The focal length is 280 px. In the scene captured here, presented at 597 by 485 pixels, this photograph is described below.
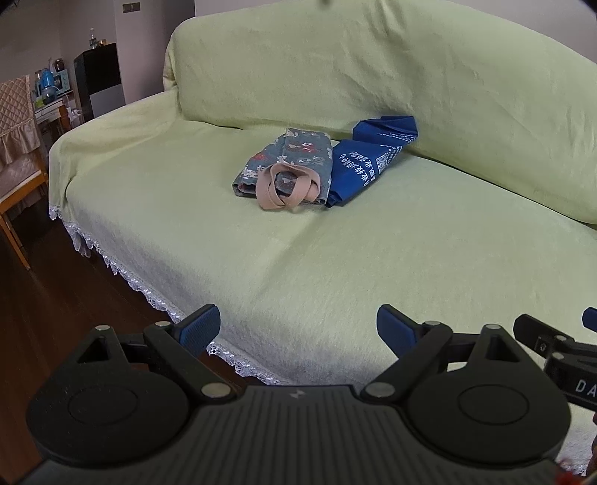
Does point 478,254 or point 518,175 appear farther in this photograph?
point 518,175

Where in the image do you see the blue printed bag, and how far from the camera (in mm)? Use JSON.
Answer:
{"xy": [369, 164], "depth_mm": 552}

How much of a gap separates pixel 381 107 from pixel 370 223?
0.39m

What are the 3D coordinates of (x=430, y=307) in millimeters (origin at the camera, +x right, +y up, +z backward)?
(172, -80, -340)

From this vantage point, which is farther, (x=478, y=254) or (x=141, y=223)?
(x=141, y=223)

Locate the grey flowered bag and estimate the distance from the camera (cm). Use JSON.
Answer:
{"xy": [296, 161], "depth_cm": 54.4}

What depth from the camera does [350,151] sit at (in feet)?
1.98

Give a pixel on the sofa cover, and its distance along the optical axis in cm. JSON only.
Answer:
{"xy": [335, 268], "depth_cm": 39.8}

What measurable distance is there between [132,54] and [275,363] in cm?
235.8

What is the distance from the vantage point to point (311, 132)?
0.66 meters

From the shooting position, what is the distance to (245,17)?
63.5 cm

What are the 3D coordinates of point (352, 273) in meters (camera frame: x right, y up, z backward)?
(0.073, -0.035, -0.391)

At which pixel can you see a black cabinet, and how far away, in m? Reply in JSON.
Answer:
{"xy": [99, 82], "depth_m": 1.401}

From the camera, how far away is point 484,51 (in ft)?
1.44

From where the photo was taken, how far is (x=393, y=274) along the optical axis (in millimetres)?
387

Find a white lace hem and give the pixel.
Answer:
(149,294)

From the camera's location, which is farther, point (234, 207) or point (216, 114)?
point (216, 114)

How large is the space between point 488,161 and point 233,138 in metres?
0.74

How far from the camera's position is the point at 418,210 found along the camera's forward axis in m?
0.50

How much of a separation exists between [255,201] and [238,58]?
55.9 cm

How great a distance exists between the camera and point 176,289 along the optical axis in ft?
1.54

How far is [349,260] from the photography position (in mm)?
410

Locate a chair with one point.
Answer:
(18,149)
